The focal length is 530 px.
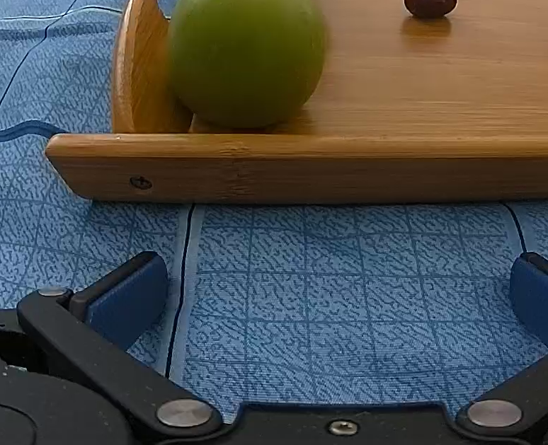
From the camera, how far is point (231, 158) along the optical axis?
16.1cm

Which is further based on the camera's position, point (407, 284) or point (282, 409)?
point (407, 284)

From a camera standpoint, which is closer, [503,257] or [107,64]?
[503,257]

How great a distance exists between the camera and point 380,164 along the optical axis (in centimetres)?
16.1

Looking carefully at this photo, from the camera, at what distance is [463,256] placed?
15.7cm

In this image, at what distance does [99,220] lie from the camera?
170 mm

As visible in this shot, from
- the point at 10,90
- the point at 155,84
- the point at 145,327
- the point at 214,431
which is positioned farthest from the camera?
the point at 10,90

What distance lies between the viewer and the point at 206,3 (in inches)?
6.35

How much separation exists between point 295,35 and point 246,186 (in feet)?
0.17

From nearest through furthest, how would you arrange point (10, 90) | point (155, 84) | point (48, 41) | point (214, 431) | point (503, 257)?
point (214, 431) → point (503, 257) → point (155, 84) → point (10, 90) → point (48, 41)

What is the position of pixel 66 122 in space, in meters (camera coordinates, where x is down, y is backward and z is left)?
(-0.038, -0.204, 0.087)

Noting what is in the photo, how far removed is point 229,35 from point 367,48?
97mm

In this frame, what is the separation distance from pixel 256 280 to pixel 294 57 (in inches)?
2.92

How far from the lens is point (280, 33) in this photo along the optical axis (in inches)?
6.48

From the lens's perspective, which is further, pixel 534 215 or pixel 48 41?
pixel 48 41

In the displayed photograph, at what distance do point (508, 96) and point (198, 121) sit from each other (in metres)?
0.13

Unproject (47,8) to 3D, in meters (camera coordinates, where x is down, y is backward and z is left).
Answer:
(-0.124, -0.284, 0.143)

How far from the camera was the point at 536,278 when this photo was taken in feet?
0.39

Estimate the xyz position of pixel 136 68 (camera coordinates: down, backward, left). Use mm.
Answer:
(-55, -184, 52)

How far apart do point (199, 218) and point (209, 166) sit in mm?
18

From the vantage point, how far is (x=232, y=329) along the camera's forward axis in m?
0.14

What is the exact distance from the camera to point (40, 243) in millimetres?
163

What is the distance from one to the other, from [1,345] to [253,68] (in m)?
0.12
